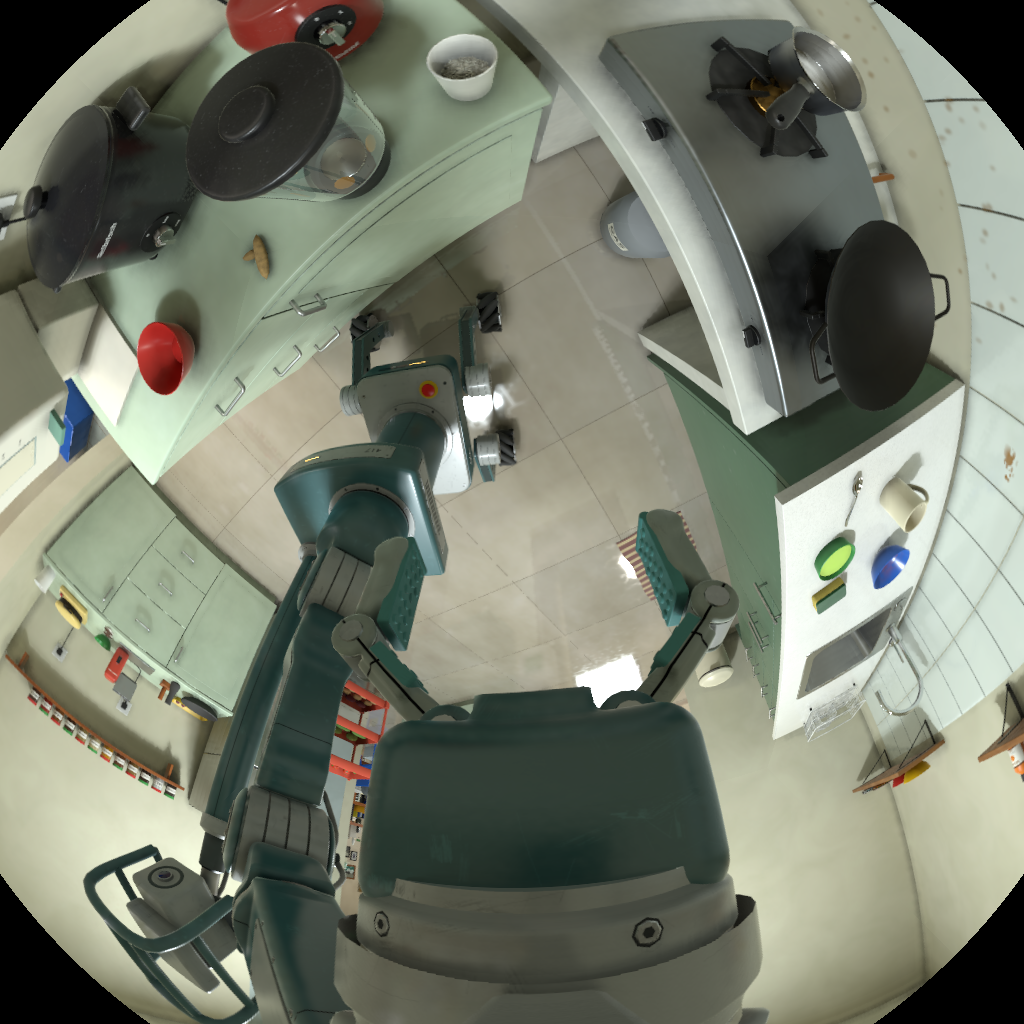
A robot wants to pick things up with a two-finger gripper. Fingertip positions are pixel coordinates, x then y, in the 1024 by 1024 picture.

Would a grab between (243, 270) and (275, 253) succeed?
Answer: Yes

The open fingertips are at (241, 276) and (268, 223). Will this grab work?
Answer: Yes

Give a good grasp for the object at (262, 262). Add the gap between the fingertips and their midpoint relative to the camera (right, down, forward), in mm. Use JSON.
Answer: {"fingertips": [[253, 273], [272, 234]], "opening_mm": 60, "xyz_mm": [-332, -343, 342]}

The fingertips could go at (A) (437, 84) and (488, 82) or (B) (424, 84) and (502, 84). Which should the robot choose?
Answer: B

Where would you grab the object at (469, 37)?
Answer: [[429, 89], [506, 75]]

